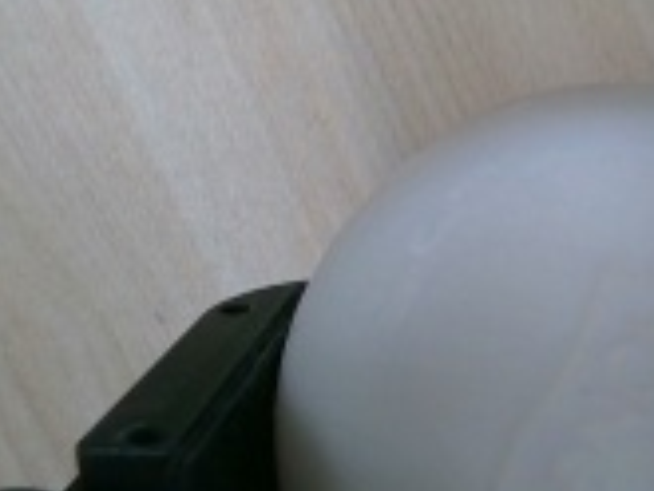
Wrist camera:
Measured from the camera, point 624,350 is 6.4 cm away.
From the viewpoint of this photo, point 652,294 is 6.3 cm away.
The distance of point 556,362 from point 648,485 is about 1.2 cm.
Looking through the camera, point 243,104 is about 14.8 cm away.
